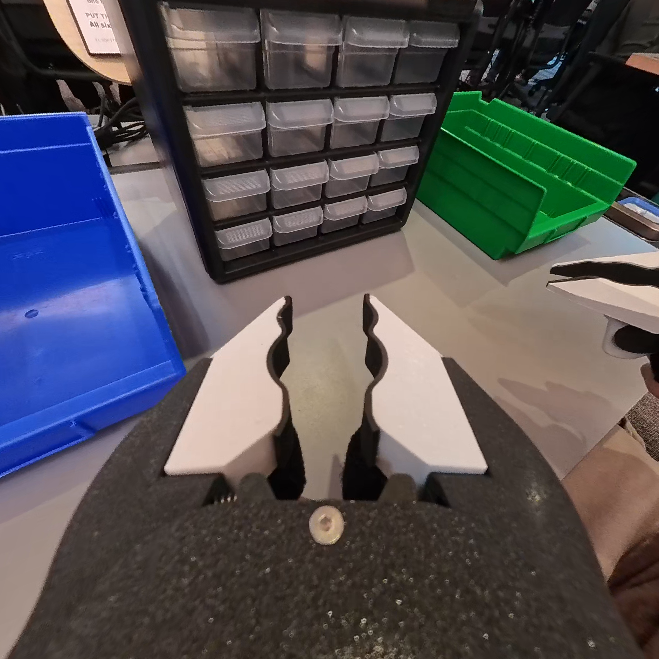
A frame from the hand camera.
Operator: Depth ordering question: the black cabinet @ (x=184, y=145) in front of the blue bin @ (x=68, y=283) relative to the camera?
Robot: Yep.
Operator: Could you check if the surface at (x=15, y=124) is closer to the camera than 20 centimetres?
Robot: Nope.
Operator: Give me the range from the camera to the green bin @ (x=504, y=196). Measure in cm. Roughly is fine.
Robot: I'd say 33 centimetres.
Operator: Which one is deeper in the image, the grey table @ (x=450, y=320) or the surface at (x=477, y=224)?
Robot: The surface at (x=477, y=224) is the farther one.
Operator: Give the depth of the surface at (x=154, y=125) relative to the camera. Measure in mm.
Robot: Roughly 218 millimetres from the viewpoint.
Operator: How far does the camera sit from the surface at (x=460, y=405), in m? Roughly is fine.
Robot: Roughly 0.08 metres.
